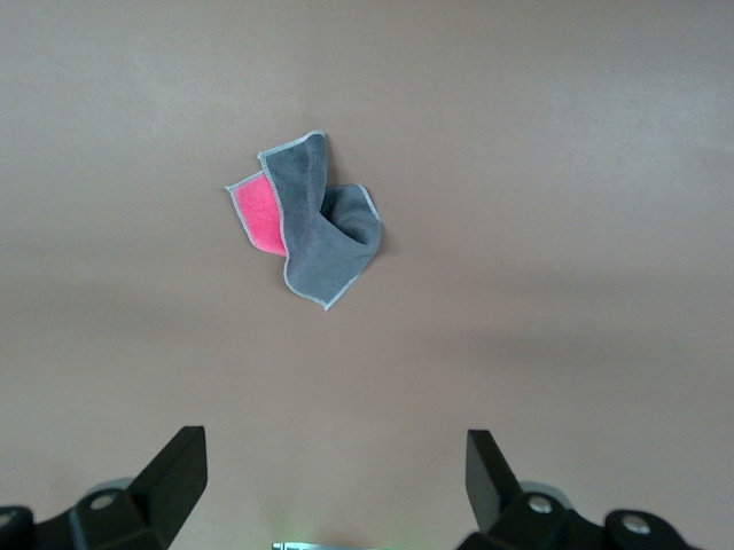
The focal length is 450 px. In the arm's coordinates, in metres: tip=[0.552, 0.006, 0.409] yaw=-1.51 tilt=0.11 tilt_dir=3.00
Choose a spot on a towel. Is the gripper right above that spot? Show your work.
Towel: pixel (325, 228)
Going straight down, the gripper lands at: (364, 254)
Error right in the picture ≈ -0.047 m
Error up in the picture ≈ 0.034 m
Picture right, in the arm's axes = (cos(yaw), sin(yaw)) = (cos(-1.51), sin(-1.51)) = (0.061, -0.998)
Picture up, in the arm's axes = (-sin(yaw), cos(yaw)) = (0.998, 0.061)
Move = error right * picture right + error up * picture up = -0.047 * (0.061, -0.998) + 0.034 * (0.998, 0.061) = (0.031, 0.049) m
Goal = tip + move = (0.552, 0.006) + (0.031, 0.049) = (0.583, 0.055) m
Length of the move = sqrt(0.031^2 + 0.049^2) = 0.058 m
Lined up (within 0.02 m)? 0.058 >= 0.02, so no
